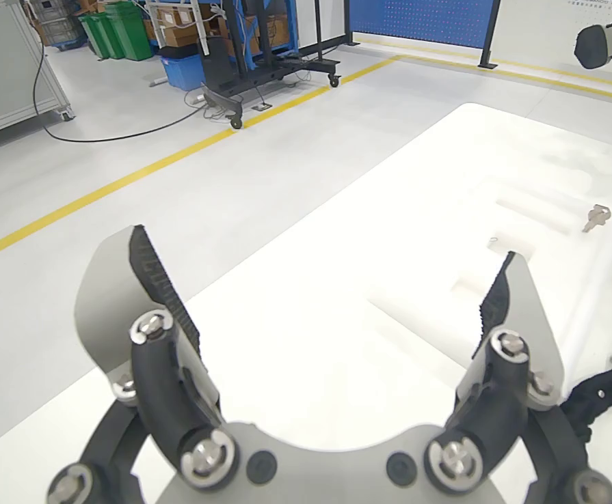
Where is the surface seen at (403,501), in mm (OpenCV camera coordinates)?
(17, 45, 57)

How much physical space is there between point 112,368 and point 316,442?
234 millimetres

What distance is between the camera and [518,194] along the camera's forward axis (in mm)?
444

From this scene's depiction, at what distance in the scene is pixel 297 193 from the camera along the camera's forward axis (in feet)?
5.18

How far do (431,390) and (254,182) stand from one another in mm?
1519

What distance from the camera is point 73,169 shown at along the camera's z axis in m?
1.95

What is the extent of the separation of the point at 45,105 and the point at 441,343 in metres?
3.10

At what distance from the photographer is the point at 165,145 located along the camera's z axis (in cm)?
205.8

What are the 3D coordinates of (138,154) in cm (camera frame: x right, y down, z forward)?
(-100.6, -58.9, 200.7)

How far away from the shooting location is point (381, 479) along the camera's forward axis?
6.0 cm

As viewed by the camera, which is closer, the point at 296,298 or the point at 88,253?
the point at 296,298

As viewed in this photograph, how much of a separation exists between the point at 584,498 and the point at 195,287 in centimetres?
125.5

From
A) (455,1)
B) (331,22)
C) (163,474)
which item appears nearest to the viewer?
(163,474)

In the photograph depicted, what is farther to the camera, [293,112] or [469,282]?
[293,112]

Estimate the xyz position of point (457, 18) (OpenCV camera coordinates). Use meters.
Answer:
(1.334, -2.073, 2.642)

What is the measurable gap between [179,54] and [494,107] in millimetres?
2485

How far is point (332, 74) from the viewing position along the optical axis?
2.53 meters

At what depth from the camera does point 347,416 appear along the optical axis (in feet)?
0.95

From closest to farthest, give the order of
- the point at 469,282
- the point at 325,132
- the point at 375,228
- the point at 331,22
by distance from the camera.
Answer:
the point at 469,282 → the point at 375,228 → the point at 325,132 → the point at 331,22

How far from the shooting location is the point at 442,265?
0.36m

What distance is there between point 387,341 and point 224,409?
0.547ft

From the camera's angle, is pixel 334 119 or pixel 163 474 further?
pixel 334 119

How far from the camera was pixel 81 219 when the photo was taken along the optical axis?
62.32 inches
